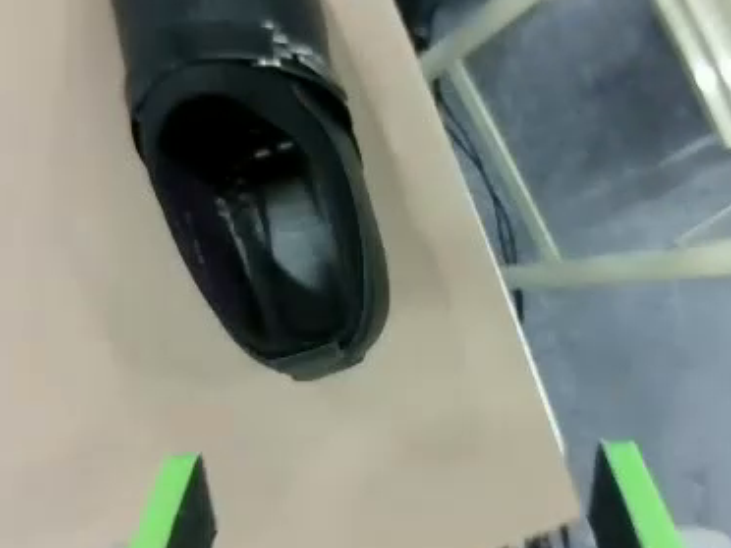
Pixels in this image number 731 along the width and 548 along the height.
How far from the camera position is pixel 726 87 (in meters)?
0.80

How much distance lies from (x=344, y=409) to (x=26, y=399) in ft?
0.57

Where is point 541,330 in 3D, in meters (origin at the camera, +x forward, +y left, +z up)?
(1.260, -0.317, -0.104)

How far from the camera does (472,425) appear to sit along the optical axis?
0.35 metres

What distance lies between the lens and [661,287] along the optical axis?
1246 millimetres

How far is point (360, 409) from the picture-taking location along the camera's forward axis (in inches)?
13.93

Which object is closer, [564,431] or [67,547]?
[67,547]

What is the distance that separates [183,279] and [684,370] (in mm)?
1167

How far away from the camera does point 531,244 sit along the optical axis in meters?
1.27

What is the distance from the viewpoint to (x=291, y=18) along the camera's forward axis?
273mm

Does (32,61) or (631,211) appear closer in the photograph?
(32,61)

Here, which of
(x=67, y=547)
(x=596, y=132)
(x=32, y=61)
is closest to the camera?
(x=32, y=61)

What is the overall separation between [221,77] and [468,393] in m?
0.20

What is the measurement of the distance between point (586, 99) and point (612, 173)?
14.1cm

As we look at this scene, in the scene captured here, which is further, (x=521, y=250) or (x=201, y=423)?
(x=521, y=250)

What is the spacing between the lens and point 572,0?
1.17 m

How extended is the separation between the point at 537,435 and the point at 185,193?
213 millimetres

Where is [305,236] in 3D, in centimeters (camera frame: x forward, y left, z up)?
(31.0, 2.6, 1.6)

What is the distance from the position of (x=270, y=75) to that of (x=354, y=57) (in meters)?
0.09

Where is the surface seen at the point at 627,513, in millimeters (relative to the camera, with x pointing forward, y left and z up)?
(111, -44, -41)

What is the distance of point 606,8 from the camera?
117.6cm

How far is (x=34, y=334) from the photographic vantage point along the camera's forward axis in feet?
1.15

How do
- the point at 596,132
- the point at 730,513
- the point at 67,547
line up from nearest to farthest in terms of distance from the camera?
the point at 67,547
the point at 596,132
the point at 730,513
